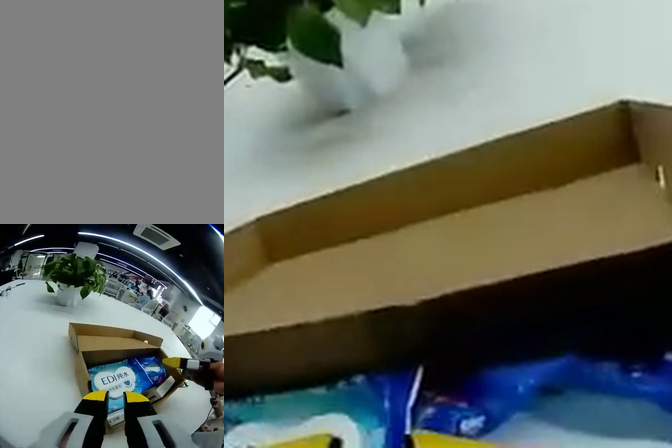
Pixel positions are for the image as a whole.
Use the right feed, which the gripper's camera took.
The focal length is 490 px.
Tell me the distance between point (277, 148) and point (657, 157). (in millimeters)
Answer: It's about 520 millimeters.
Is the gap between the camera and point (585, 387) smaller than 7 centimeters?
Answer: No.
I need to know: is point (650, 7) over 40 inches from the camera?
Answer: No.
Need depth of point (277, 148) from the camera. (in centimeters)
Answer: About 62 centimeters from the camera.
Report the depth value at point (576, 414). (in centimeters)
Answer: I'd estimate 15 centimeters.
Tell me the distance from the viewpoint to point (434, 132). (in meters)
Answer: Around 0.46 meters.
